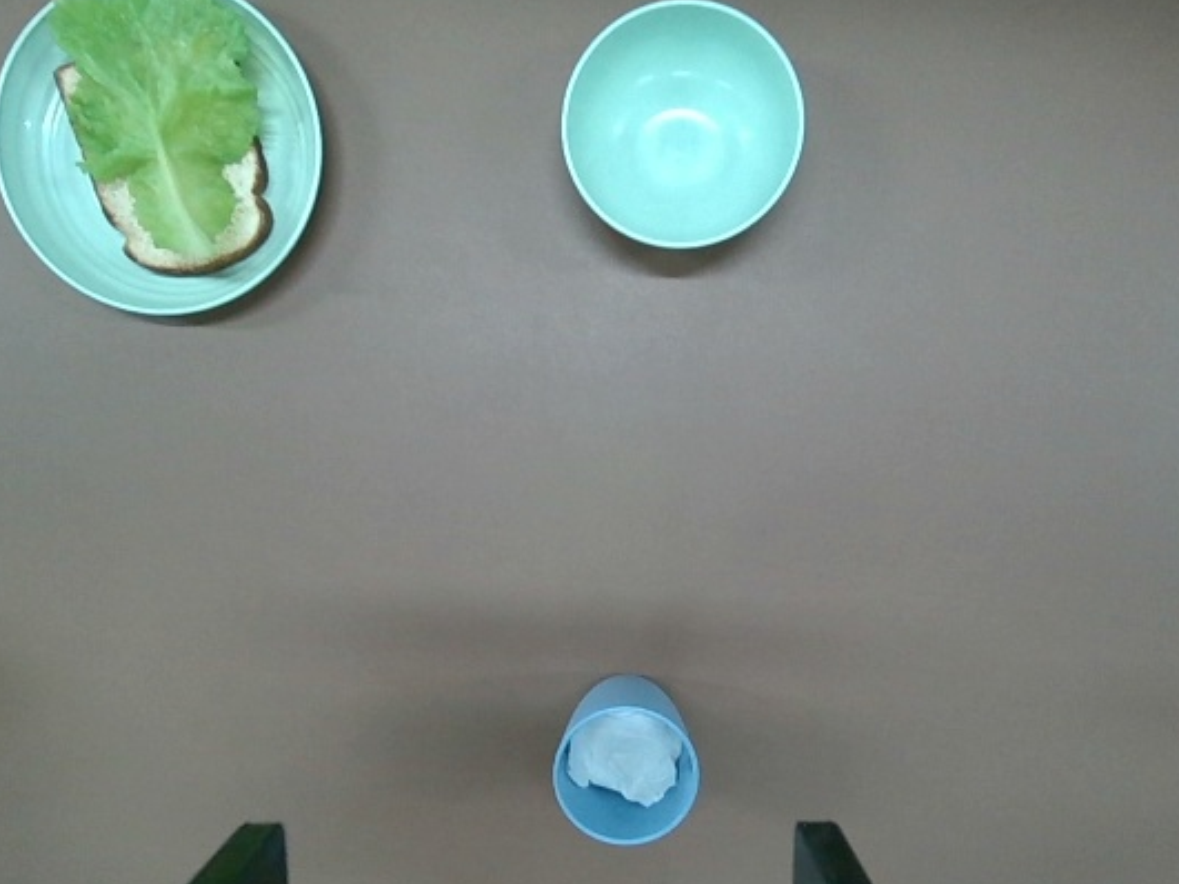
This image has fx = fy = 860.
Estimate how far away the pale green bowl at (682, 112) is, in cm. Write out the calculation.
Physical size ≈ 13.7 cm
Opposite edges: (562, 123), (804, 123)
Apparent size = 804 − 562 = 242 px
Depth = focal length × physical size / apparent size = 860 × 13.7 / 242 = 48.7 cm
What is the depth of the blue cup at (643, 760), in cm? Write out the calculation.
Physical size ≈ 8.4 cm
Opposite edges: (556, 760), (698, 760)
Apparent size = 698 − 556 = 142 px
Depth = focal length × physical size / apparent size = 860 × 8.4 / 142 = 50.9 cm
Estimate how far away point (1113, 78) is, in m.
0.519
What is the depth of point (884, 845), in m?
0.576
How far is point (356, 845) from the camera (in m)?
0.585
